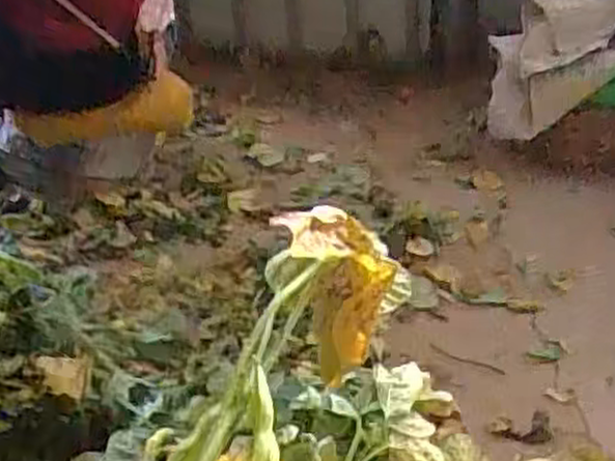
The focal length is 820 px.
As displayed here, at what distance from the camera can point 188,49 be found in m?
2.590

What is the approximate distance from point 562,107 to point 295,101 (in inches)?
30.97

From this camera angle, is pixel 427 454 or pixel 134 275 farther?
pixel 134 275

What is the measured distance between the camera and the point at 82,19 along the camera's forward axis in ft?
5.573

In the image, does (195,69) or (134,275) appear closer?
(134,275)

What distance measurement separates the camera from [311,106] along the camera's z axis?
7.290 ft

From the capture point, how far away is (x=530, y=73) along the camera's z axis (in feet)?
5.614

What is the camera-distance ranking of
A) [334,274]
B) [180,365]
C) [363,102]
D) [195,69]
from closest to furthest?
[334,274] < [180,365] < [363,102] < [195,69]

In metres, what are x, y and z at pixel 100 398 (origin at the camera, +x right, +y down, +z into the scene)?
(-0.251, 0.207, 1.039)

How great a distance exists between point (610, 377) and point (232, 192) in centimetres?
87.1

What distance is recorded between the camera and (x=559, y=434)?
1.045 metres

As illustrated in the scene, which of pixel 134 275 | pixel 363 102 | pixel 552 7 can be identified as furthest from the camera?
pixel 363 102

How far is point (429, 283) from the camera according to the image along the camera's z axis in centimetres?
135.7

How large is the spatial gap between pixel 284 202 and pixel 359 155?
39.3 centimetres

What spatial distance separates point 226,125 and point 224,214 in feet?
1.391

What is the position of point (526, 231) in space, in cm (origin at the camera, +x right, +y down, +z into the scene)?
(39.5, 0.1, 144.2)

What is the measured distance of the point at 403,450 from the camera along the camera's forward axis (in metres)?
0.703

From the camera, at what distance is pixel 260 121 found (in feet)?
7.581

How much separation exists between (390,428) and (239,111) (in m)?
1.743

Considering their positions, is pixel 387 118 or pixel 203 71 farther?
pixel 203 71

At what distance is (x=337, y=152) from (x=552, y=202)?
2.286 ft

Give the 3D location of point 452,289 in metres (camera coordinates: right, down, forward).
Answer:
(0.249, 0.101, 1.380)

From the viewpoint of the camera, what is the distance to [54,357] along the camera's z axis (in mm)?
1029
